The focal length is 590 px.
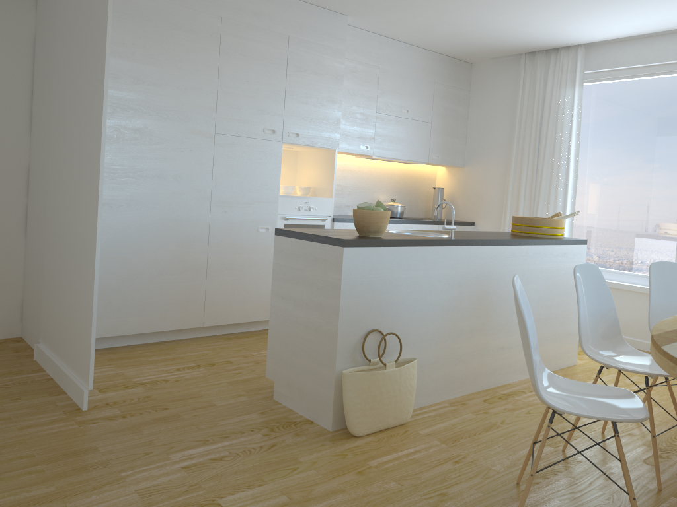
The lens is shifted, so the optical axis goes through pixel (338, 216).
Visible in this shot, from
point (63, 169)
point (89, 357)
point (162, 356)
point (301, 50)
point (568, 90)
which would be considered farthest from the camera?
point (568, 90)

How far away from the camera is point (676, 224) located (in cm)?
495

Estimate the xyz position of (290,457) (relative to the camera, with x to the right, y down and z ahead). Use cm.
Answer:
(-21, 106, 257)

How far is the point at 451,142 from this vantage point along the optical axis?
6374 mm

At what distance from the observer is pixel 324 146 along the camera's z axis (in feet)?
16.4

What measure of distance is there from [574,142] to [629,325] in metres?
1.73

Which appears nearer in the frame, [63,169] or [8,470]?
[8,470]

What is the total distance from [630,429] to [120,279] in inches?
127

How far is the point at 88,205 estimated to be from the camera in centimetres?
300

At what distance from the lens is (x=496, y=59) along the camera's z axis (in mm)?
6247

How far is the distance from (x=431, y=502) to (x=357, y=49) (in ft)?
13.5

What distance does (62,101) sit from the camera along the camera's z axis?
3.42 meters

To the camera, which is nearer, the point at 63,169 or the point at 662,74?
the point at 63,169

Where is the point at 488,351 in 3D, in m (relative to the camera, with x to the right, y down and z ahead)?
(0.94, 0.85, 3.67)

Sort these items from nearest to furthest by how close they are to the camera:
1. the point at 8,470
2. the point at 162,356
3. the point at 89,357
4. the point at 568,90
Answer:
1. the point at 8,470
2. the point at 89,357
3. the point at 162,356
4. the point at 568,90

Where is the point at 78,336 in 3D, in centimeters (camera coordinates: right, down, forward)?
(-137, 63, 308)

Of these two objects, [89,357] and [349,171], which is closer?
[89,357]

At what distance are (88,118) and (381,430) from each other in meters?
2.19

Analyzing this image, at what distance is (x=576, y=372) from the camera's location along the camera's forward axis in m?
4.19

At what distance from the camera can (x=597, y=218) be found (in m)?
5.46

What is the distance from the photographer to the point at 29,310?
3.98 metres

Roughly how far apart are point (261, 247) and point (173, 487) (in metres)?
2.54

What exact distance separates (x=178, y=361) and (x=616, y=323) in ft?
8.66
